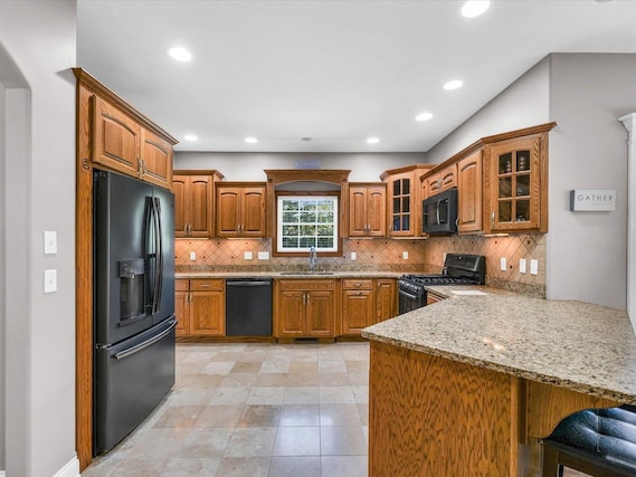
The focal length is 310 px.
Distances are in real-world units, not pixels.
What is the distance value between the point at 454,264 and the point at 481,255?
416mm

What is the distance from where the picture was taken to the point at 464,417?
111 cm

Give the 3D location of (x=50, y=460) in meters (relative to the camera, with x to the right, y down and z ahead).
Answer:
(-1.40, 1.17, 1.63)

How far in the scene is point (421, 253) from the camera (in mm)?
4827

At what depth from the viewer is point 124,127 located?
85.2 inches

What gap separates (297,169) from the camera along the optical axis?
468 centimetres

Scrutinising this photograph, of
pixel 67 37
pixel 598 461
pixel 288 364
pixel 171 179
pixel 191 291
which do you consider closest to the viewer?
pixel 598 461

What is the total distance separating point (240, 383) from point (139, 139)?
7.64ft

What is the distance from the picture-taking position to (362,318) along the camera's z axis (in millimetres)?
4204

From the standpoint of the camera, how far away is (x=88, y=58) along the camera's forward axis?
2.43 metres

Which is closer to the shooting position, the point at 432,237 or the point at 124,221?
the point at 124,221

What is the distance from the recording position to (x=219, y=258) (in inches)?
188

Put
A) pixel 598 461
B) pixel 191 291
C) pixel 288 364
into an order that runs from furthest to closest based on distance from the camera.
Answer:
pixel 191 291
pixel 288 364
pixel 598 461

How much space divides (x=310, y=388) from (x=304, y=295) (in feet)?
4.73

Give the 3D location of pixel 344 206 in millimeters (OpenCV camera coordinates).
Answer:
(407, -484, 4568)

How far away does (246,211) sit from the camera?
178 inches

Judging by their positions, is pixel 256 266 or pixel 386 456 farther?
pixel 256 266

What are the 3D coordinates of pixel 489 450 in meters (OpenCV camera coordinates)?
(0.60, 0.74, 1.06)

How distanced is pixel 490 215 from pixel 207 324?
3.61m

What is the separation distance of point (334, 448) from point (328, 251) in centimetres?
307

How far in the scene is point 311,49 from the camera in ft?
7.51

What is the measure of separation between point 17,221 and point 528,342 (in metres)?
2.41

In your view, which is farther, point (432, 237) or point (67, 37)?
point (432, 237)
